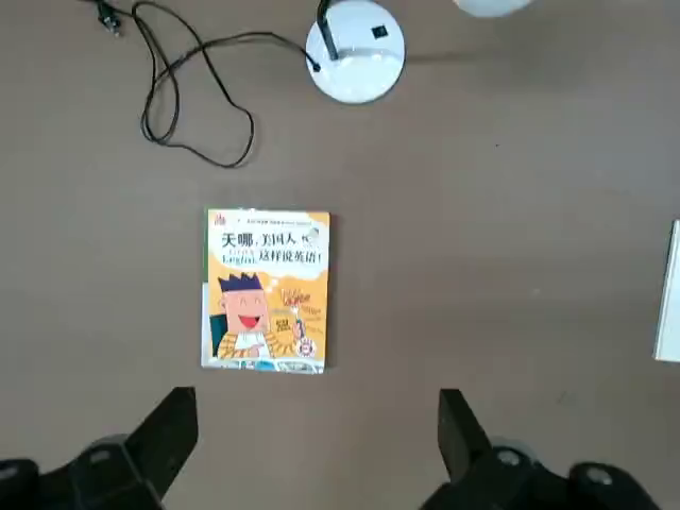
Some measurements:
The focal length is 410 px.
estimated depth of the orange-yellow book near (267,290): 60 centimetres
sensor-to-surface at (317,187) distance: 61 centimetres
the surface at (154,114) observed depth: 61 centimetres
the orange-yellow book near (267,290) distance from the surface at (317,187): 17 centimetres
camera range to the surface at (545,271): 62 centimetres
estimated depth of the surface at (544,298): 62 centimetres
